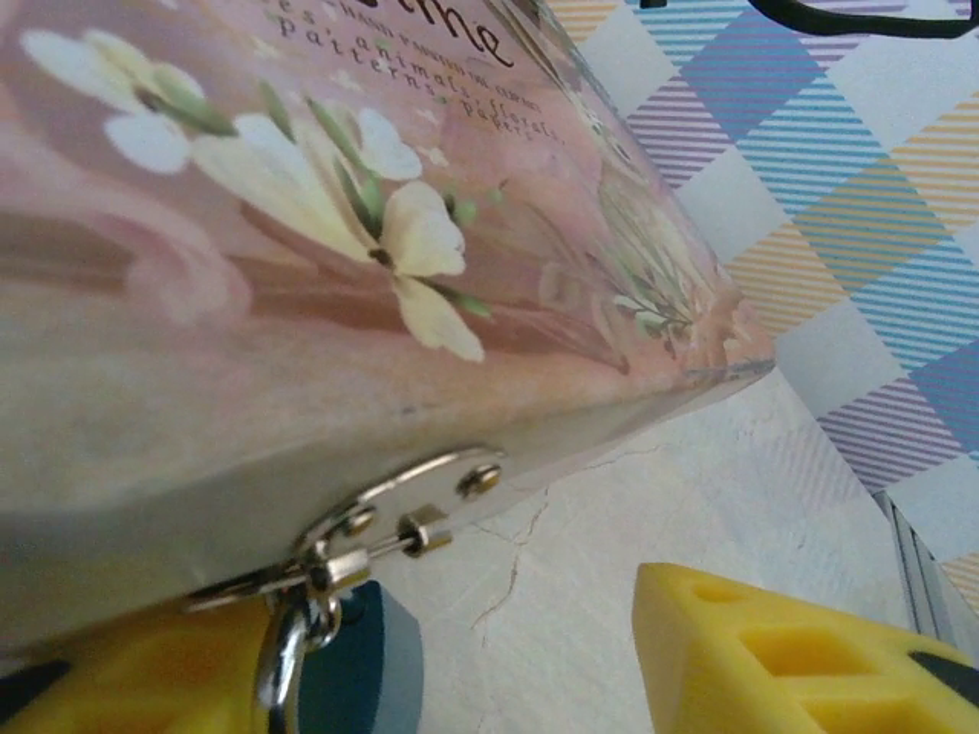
Turn the image a quarter turn anticlockwise: which of the metal hasp at (x=401, y=513) or the padlock at (x=340, y=662) is then nearer the right-hand edge?

the padlock

Which way must the camera pan, left or right, for the padlock at (x=340, y=662) to arrive at the middle of the frame?

left

